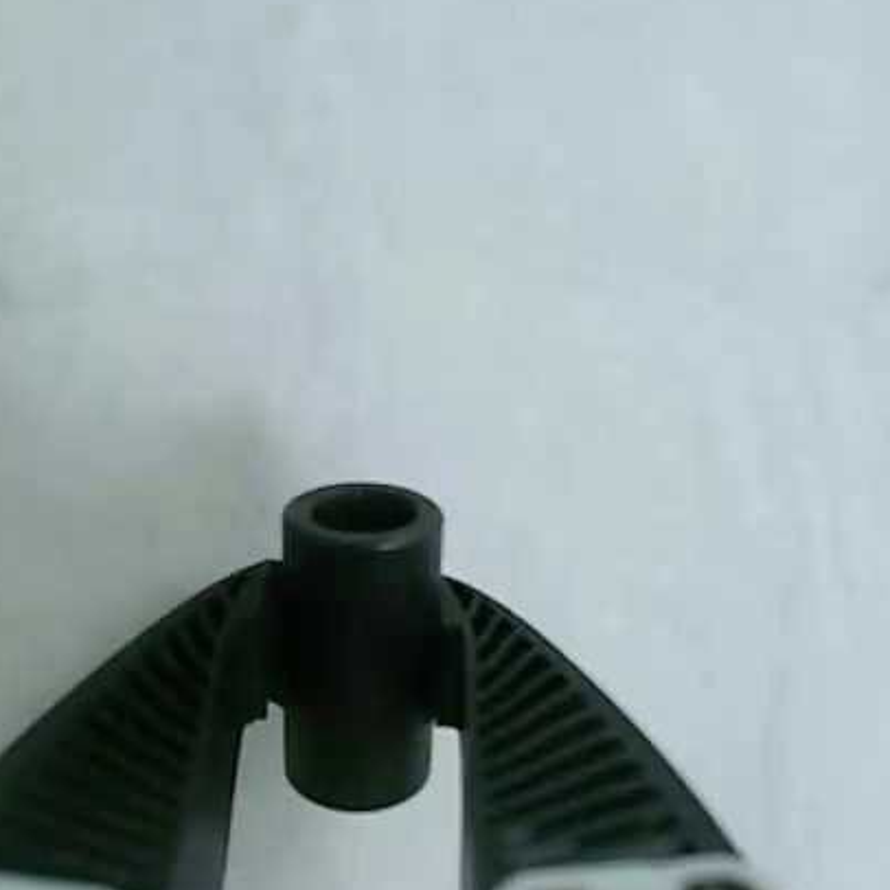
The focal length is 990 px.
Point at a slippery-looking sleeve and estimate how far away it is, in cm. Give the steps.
Pixel: (362, 546)
Endpoints: (368, 485), (368, 809)
Size in pixels = 809 - 485 = 324 px
Actual size: about 4.0 cm
Distance from the camera = focal length * actual size / size in pixels = 990 * 4.0 / 324 = 12.2 cm
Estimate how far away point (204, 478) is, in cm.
14.9
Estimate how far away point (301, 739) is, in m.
0.12
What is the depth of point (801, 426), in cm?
15.8
